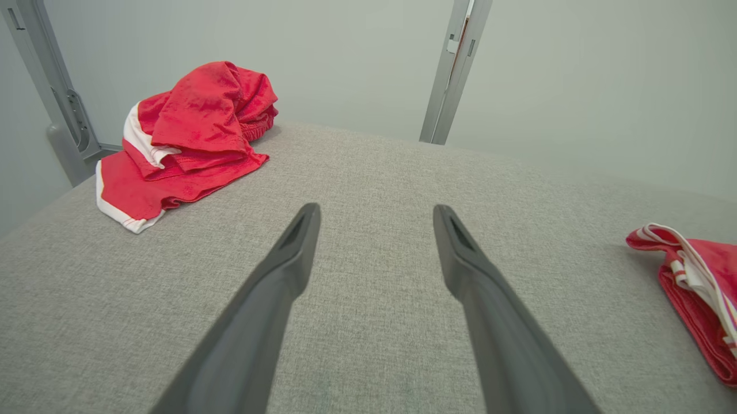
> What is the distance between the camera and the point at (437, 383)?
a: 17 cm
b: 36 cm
a: 17 cm
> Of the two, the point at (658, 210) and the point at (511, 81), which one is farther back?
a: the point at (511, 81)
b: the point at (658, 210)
a: the point at (511, 81)
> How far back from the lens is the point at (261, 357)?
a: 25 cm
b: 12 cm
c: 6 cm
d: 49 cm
c: 6 cm
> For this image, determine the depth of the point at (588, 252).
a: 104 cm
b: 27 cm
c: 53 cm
b: 27 cm
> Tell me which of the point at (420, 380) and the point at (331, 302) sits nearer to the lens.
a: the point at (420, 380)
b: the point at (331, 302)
a: the point at (420, 380)
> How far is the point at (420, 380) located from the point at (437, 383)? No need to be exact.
1 cm
